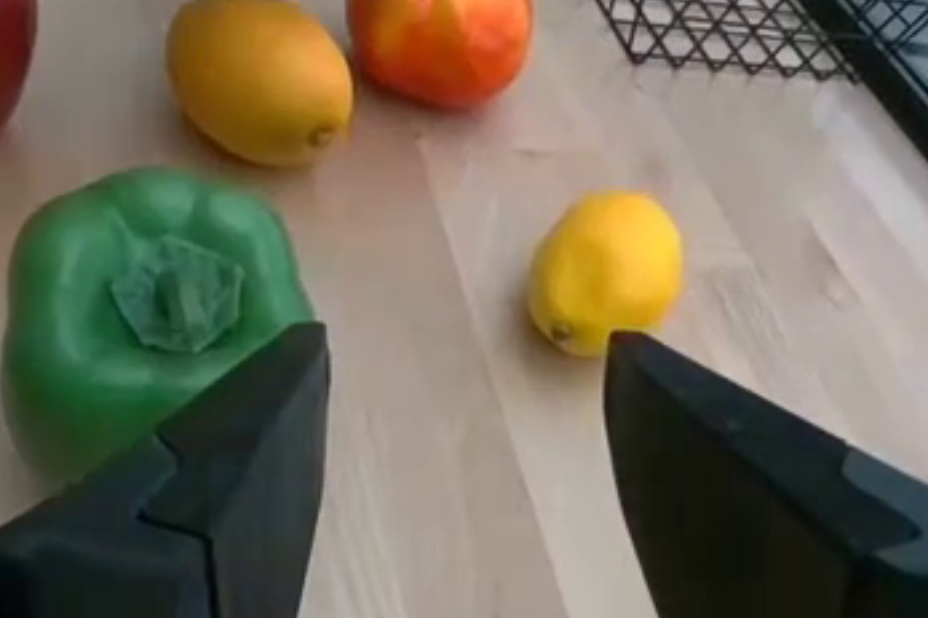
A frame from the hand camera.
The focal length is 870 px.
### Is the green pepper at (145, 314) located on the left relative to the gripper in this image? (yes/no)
yes

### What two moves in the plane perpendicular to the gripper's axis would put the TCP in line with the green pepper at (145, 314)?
Shift 6.5 cm left and 3.4 cm down.

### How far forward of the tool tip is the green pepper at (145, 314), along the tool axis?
7.7 cm along the approach axis.

